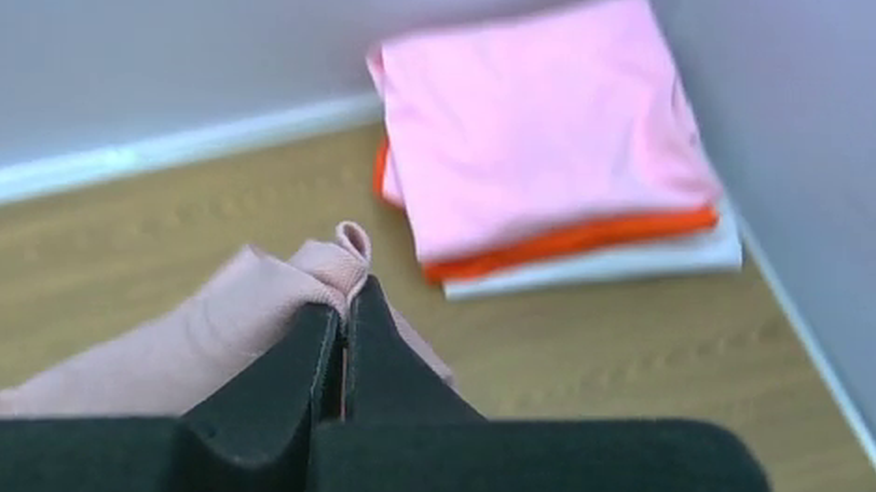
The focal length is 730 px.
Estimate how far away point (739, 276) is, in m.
0.582
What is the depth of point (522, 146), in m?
0.571
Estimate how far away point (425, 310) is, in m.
0.587
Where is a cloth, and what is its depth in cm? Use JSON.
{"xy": [545, 140], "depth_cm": 57.3}
